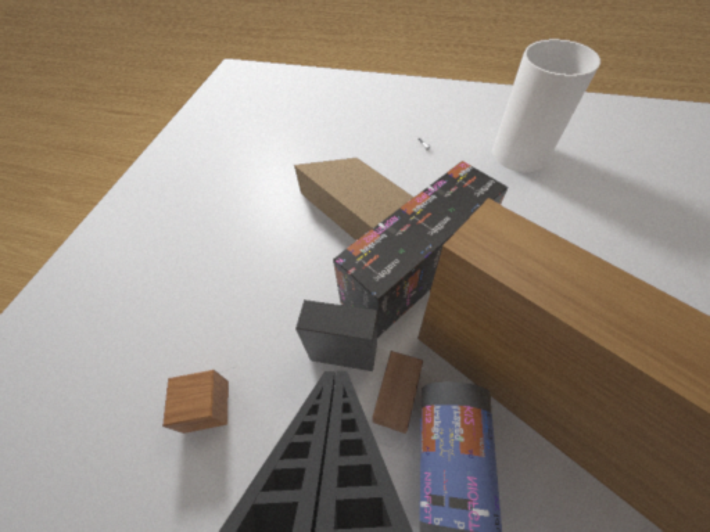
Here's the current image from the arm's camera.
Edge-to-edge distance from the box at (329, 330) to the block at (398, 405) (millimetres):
10
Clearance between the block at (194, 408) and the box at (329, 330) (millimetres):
69
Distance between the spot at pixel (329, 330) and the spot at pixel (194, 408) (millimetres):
112
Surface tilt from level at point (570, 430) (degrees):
90
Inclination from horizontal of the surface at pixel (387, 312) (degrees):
90
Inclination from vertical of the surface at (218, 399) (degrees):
1
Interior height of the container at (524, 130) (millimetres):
106
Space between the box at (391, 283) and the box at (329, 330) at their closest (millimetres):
6
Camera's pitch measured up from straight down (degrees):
33
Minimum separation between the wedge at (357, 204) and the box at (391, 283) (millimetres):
11
